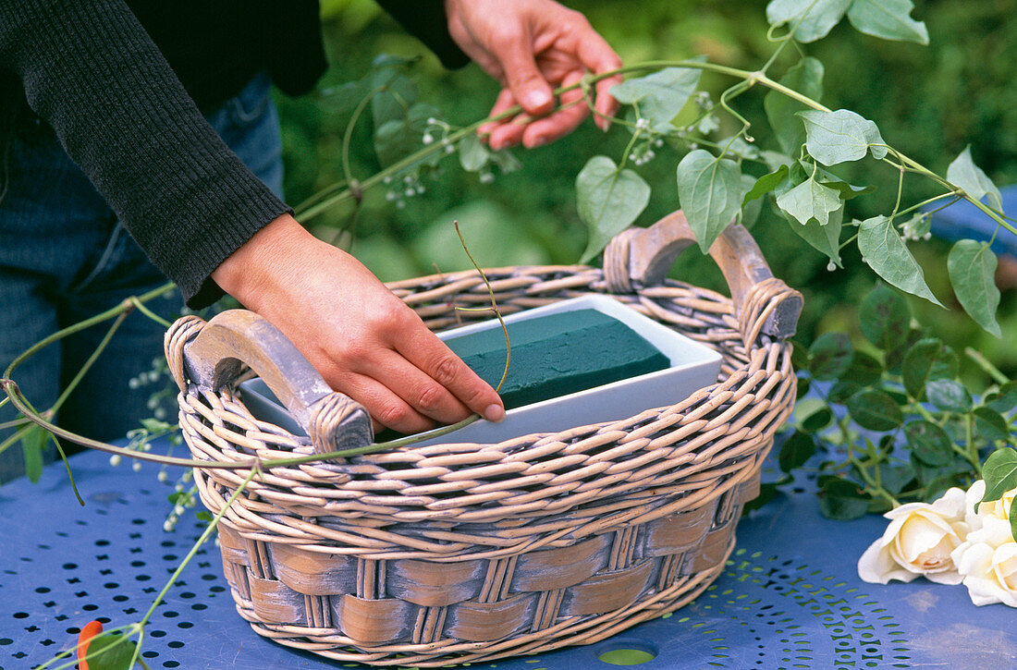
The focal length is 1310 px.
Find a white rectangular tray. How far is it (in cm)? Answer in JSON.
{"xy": [569, 406], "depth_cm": 74.8}
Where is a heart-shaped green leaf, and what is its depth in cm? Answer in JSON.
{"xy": [608, 201], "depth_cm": 85.2}
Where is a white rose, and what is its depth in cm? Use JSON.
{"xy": [918, 542], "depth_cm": 75.7}
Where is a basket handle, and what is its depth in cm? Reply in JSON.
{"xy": [274, 366], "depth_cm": 67.6}
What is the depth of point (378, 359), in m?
0.68
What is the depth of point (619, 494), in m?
0.69
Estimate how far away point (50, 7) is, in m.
0.72
